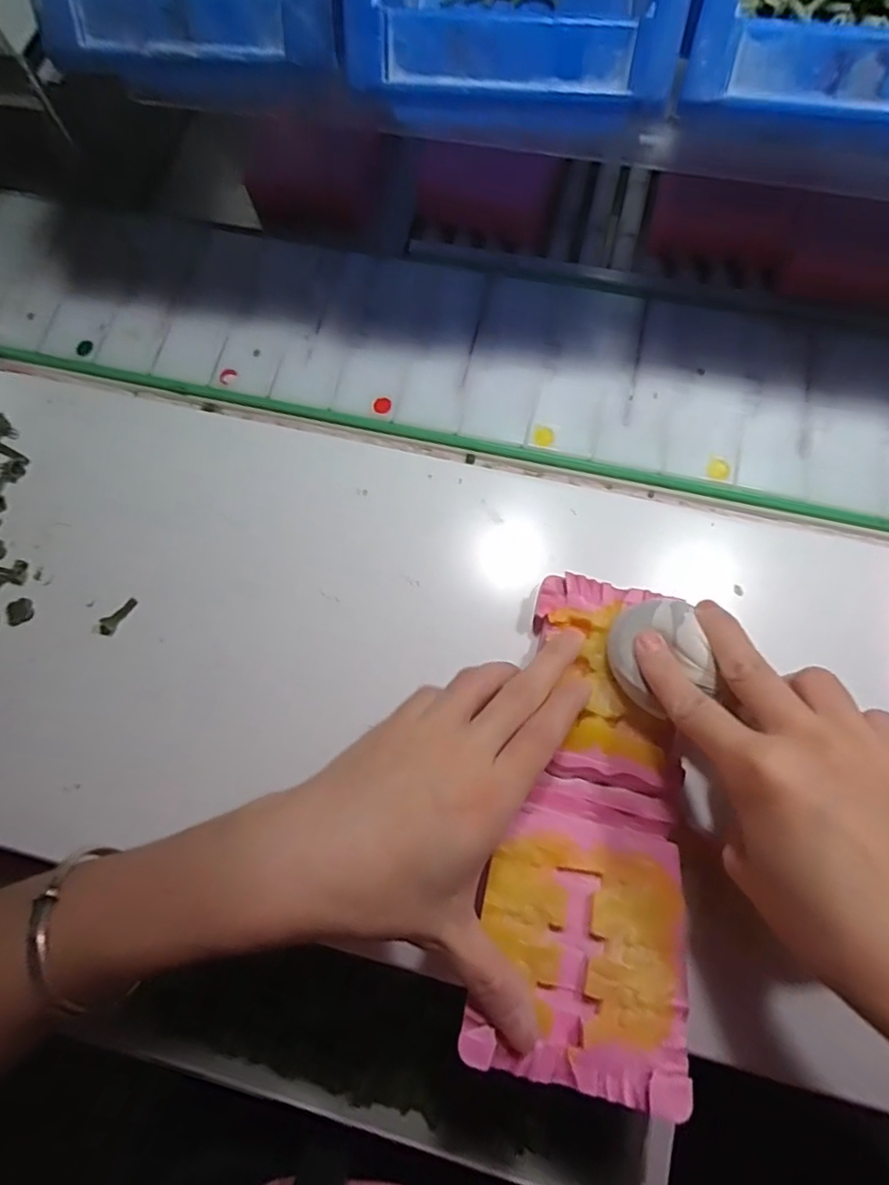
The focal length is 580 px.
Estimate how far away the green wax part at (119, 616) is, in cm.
31.3
